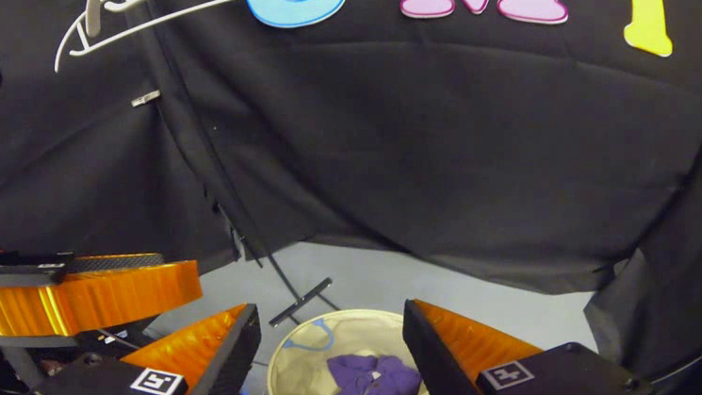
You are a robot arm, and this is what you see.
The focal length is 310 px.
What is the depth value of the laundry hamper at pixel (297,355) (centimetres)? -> 51.1 centimetres.
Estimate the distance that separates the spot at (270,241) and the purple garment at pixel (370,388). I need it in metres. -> 0.855 metres.
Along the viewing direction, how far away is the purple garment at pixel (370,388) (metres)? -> 0.552 metres.
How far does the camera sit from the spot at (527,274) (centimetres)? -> 77.5 centimetres.
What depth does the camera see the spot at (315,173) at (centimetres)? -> 89.9 centimetres.
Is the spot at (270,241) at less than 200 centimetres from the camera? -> Yep.
